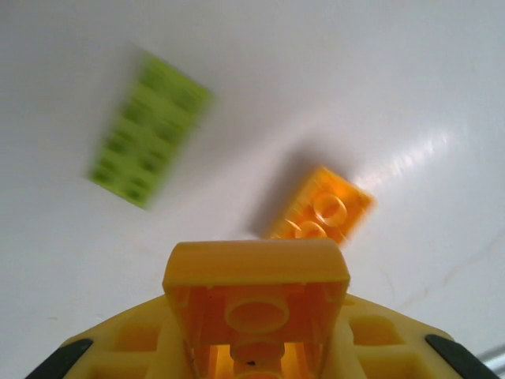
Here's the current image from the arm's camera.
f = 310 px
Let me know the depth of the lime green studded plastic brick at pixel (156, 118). Relative to the camera, the lime green studded plastic brick at pixel (156, 118) sits at a depth of 134mm.
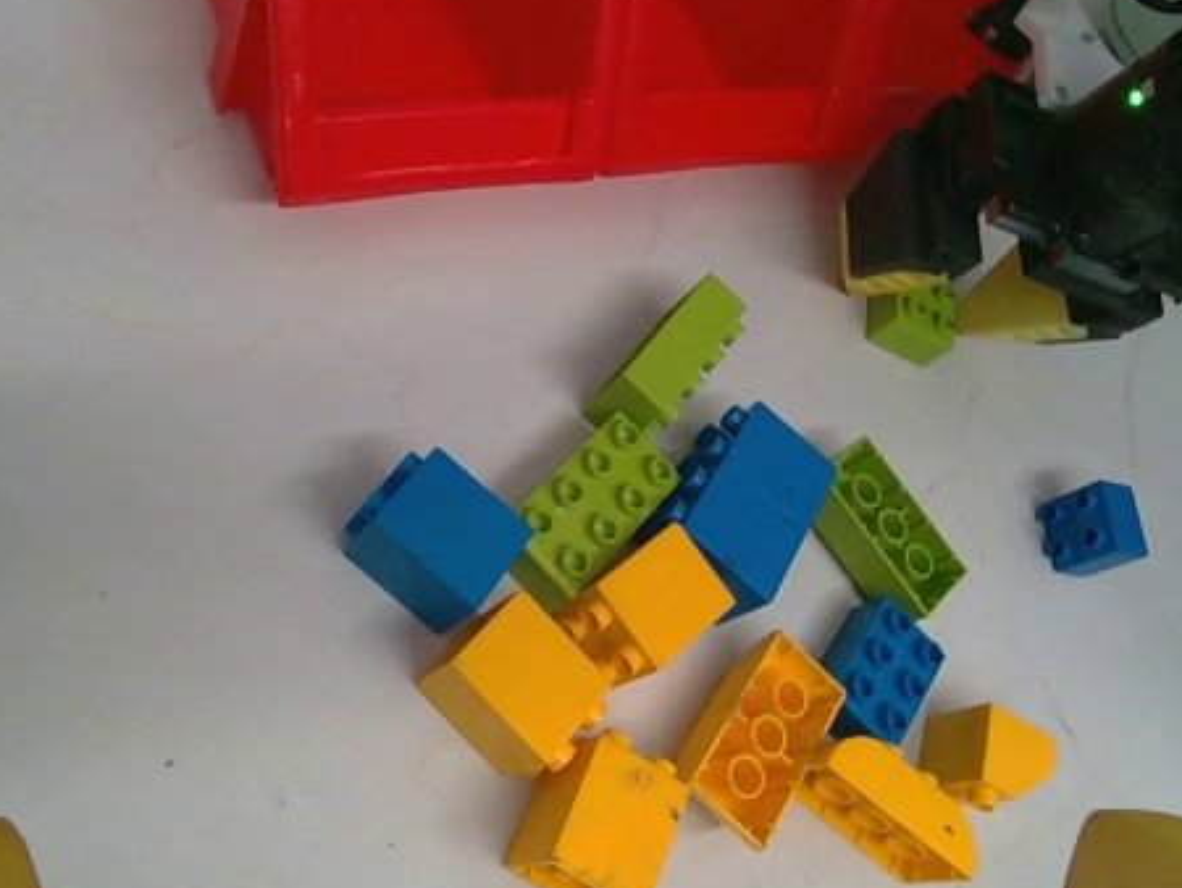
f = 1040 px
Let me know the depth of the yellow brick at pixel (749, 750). Relative to the camera, the yellow brick at pixel (749, 750) sits at a depth of 320mm.
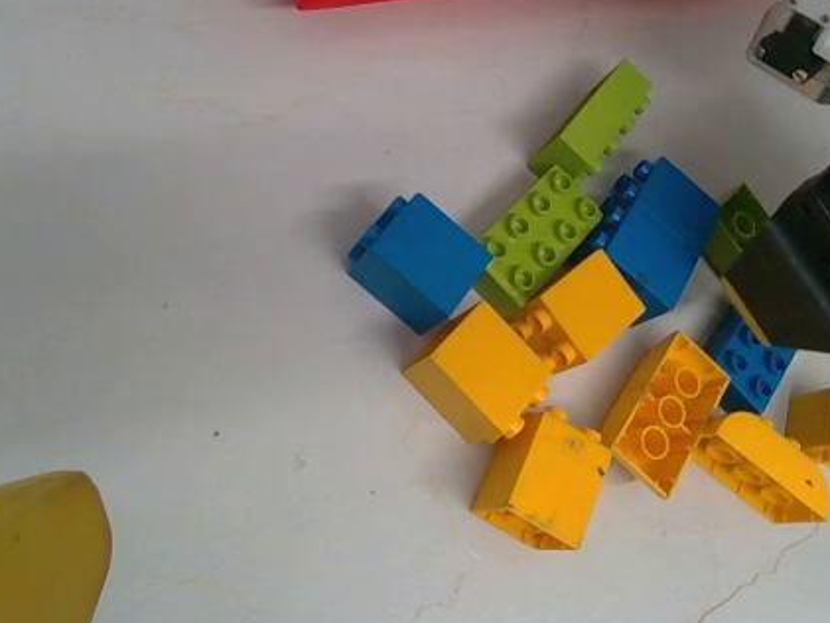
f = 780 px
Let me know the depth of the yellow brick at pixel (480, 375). Relative to the camera, the yellow brick at pixel (480, 375) sits at a depth of 276mm.
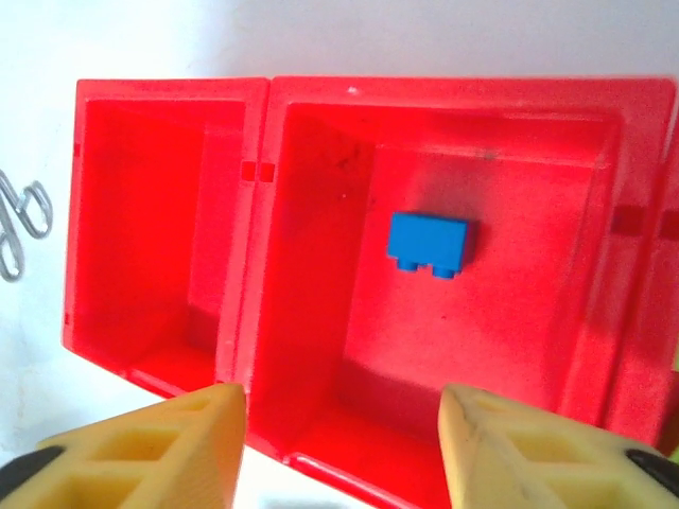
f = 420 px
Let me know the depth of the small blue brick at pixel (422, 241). Relative to the camera, the small blue brick at pixel (422, 241) sits at a depth of 179mm.
